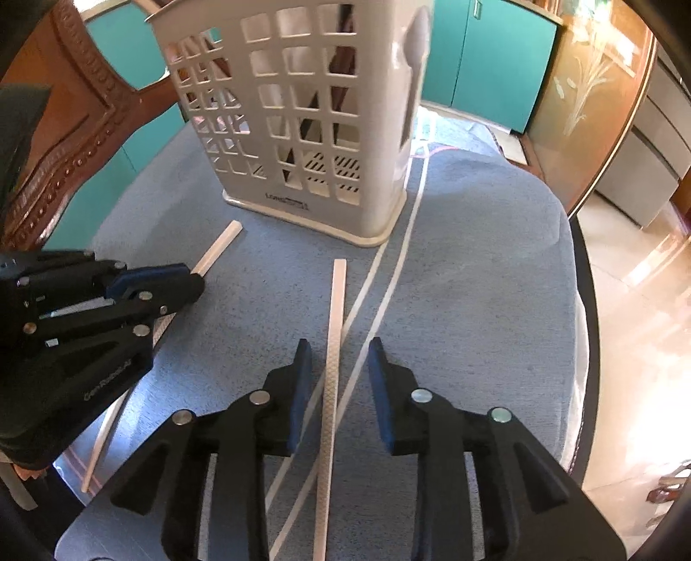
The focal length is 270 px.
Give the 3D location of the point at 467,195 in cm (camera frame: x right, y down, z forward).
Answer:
(9.4, -6.4, 17.5)

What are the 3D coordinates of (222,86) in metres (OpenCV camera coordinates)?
(-0.062, -0.102, 0.101)

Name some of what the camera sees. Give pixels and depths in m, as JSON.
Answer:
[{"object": "white chopstick", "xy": [220, 246], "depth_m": 0.171}, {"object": "white lattice utensil basket", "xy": [302, 108], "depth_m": 0.102}]

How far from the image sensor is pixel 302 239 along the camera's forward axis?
17.6 cm

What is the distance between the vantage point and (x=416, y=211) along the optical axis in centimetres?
18.2

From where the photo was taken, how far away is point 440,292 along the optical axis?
0.154 meters

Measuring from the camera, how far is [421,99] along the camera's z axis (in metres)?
1.126

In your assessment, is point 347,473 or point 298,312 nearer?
point 347,473

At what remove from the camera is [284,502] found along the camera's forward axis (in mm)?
99

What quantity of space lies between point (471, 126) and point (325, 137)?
213 millimetres

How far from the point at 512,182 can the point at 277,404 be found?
0.219 m

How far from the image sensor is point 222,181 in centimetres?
18.2

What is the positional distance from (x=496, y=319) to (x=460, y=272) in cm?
3.8

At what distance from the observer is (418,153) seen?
20.7 centimetres

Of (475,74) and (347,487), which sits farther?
(475,74)

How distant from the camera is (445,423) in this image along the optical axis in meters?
0.062

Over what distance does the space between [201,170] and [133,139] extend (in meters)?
0.623

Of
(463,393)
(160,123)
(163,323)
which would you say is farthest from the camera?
(160,123)
